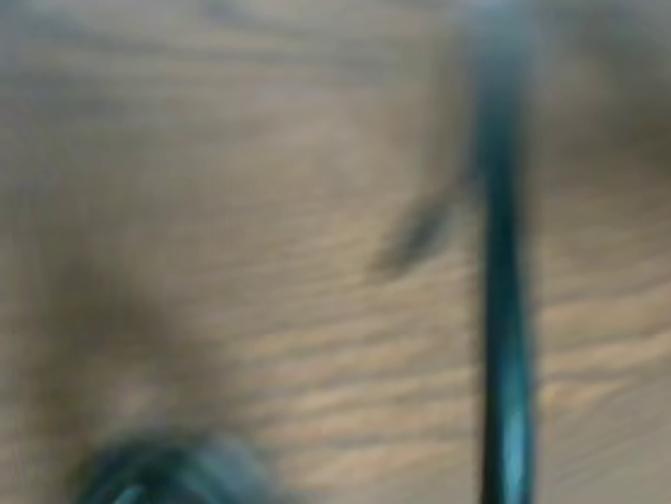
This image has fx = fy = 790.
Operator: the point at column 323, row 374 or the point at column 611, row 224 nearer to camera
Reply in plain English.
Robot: The point at column 323, row 374 and the point at column 611, row 224 differ in depth, and the closer of them is the point at column 323, row 374.
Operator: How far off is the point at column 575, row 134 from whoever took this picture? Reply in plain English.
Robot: The point at column 575, row 134 sits 44.6 cm from the camera.
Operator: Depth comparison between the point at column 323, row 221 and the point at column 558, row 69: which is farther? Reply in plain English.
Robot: Ranking the point at column 323, row 221 and the point at column 558, row 69 by depth, the farther comes out as the point at column 558, row 69.
